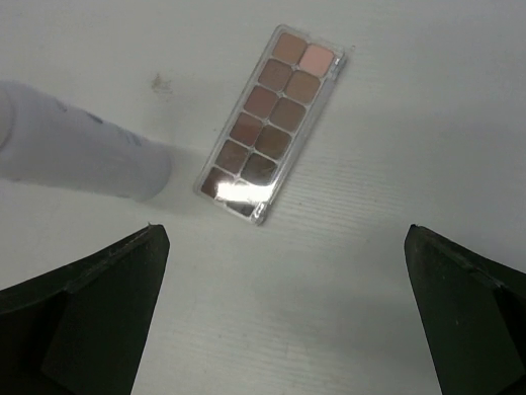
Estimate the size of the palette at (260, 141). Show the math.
True size: about 12.9 cm
Edges: (226, 207), (314, 39)
Apparent size = sqrt((314 - 226)^2 + (207 - 39)^2) = 190 px
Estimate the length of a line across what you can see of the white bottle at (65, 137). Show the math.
True size: about 3.9 cm
Edges: (58, 185), (70, 106)
Apparent size = sqrt((70 - 58)^2 + (185 - 106)^2) = 80 px
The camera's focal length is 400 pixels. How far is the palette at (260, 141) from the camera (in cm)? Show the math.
Distance = focal length * true size / apparent size = 400 * 12.9 / 190 = 27.2 cm
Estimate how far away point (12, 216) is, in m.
0.30
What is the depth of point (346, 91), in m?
0.26
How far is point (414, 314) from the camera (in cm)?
23.9
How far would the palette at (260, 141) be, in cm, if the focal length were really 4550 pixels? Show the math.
Distance = focal length * true size / apparent size = 4550 * 12.9 / 190 = 308.9 cm
